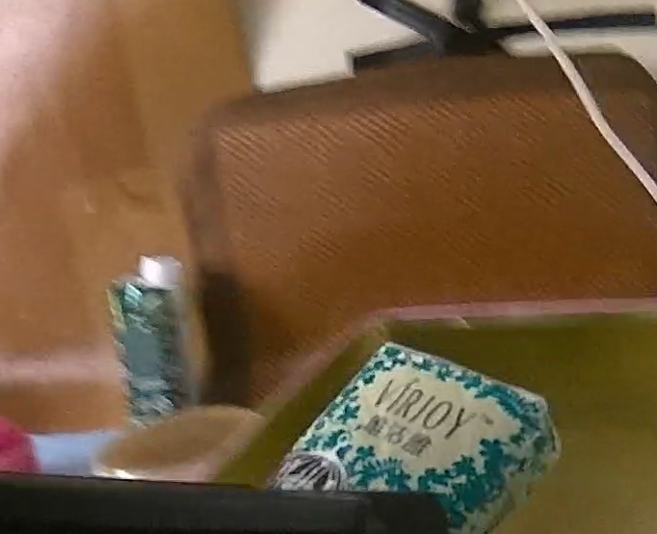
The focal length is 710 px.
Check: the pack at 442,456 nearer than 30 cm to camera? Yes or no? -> yes
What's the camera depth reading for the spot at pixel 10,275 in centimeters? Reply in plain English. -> The spot at pixel 10,275 sits about 57.7 cm away.
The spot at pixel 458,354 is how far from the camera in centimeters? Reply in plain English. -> 40.1 cm or so.
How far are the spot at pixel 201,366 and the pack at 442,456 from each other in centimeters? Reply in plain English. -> Estimated: 42.8 cm.
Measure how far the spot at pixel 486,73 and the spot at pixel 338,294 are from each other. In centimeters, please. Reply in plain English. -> Around 19.1 cm, point to point.
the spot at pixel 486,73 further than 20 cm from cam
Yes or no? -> yes
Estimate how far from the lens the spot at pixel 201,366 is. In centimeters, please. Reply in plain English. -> Somewhere near 54.3 cm.
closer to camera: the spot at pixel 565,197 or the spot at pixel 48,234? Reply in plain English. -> The spot at pixel 565,197 is closer to the camera.
